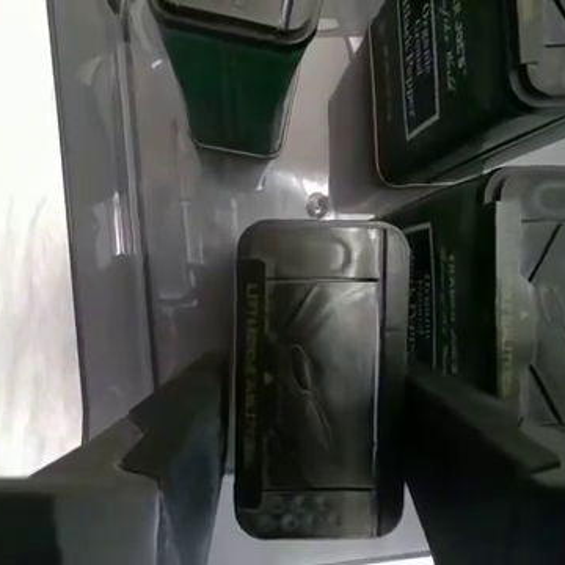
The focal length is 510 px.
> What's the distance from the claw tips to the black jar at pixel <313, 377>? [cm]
~1.5 cm
